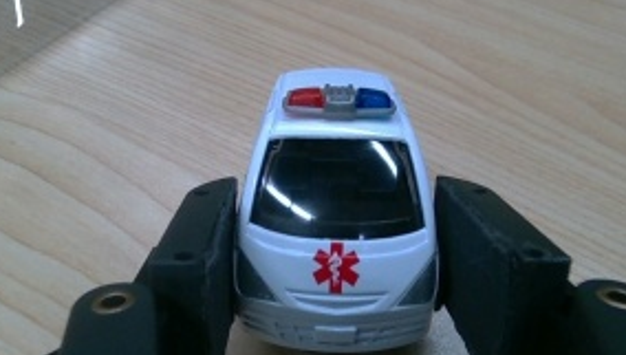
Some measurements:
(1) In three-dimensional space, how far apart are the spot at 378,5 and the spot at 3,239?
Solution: Somewhere around 0.157 m.
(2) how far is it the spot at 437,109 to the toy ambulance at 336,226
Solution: It comes to 0.095 m.
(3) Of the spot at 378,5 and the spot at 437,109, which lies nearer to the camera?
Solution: The spot at 437,109, by the look of it.
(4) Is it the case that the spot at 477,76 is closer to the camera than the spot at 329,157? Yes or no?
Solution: no
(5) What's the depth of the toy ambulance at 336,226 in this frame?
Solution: Estimated at 0.082 m.
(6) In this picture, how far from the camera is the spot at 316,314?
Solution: The camera is 0.078 m from the spot at 316,314.
